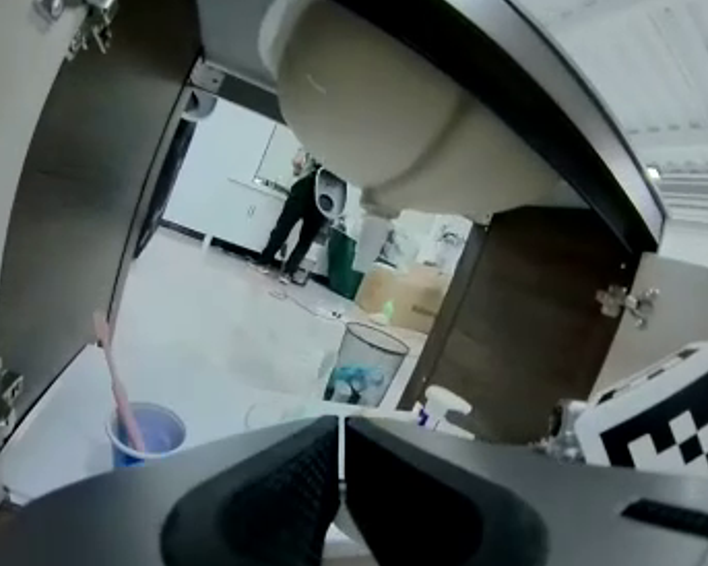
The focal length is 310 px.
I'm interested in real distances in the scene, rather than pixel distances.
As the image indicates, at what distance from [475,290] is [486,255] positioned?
0.298ft

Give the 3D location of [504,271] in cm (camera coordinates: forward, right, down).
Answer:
(68.4, 34.6, -2.4)

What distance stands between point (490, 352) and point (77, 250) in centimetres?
74.8

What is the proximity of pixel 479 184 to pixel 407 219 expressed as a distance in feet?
13.486

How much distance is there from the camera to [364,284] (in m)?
3.305

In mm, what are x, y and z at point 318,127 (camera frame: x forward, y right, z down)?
(371, -43, -201)

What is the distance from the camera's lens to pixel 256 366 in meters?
1.063

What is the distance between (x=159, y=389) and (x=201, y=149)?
3.511m

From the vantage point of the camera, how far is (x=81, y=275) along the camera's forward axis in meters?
0.308

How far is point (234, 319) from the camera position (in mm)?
1422

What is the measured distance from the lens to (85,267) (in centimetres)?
31.5

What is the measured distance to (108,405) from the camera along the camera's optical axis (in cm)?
30.6

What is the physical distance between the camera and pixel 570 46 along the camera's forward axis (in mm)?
2044

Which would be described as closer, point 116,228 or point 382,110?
point 382,110

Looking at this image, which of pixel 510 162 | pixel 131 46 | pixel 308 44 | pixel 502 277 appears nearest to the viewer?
pixel 131 46

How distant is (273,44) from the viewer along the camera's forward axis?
365 mm

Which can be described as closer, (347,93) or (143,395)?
(347,93)

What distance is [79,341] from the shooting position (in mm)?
354

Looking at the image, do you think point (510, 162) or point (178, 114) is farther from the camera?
point (178, 114)

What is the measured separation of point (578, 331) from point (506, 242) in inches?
10.81

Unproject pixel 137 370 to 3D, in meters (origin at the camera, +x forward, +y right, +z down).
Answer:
(0.404, -0.326, 0.138)

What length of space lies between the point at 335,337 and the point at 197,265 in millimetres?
1184

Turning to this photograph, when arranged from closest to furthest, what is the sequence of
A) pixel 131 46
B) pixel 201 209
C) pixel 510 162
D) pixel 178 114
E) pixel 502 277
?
pixel 131 46, pixel 510 162, pixel 178 114, pixel 502 277, pixel 201 209
